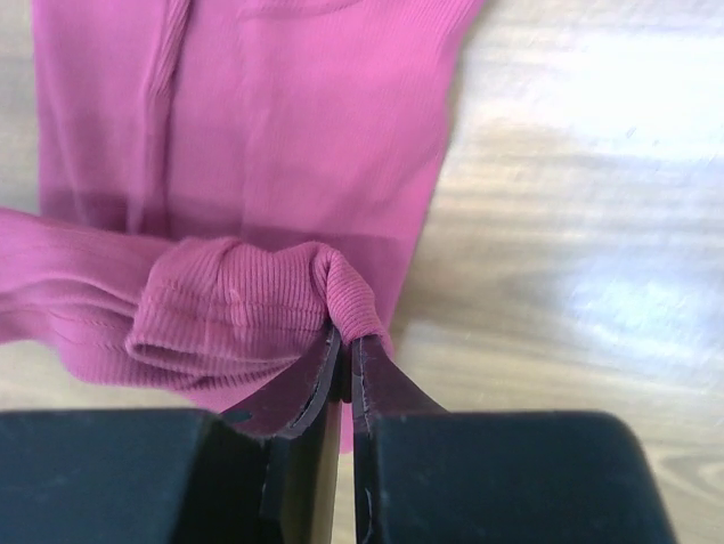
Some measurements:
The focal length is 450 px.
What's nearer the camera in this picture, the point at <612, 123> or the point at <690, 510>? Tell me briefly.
Pretty sure it's the point at <612, 123>.
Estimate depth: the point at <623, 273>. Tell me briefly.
I'd estimate 6.4 in.
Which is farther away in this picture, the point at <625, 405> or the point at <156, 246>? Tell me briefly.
The point at <625, 405> is further.
